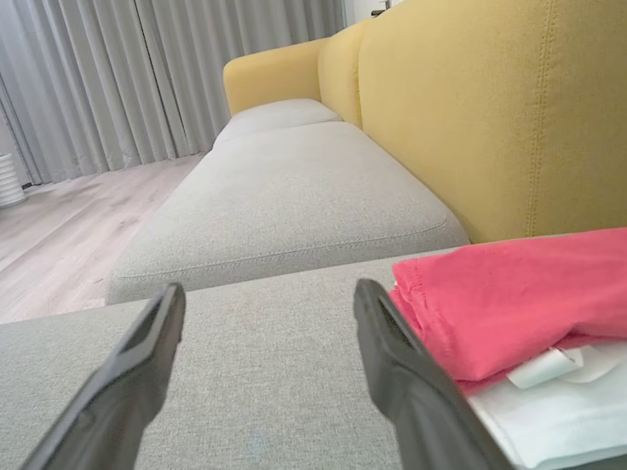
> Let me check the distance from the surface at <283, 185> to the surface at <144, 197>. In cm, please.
~192.1cm
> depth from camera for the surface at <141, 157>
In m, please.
~3.590m
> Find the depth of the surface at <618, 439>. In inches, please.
~7.1in
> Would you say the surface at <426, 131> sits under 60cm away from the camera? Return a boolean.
false
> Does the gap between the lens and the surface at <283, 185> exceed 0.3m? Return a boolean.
true
